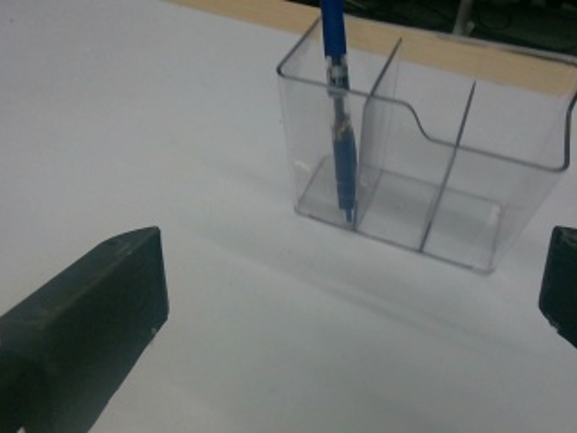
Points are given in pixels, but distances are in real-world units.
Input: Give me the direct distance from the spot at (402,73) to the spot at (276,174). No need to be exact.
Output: About 109 mm, straight-line.
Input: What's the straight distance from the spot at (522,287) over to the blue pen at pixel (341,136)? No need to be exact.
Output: That's roughly 134 mm.
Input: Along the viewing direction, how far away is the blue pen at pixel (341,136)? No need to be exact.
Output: Roughly 184 mm from the viewpoint.
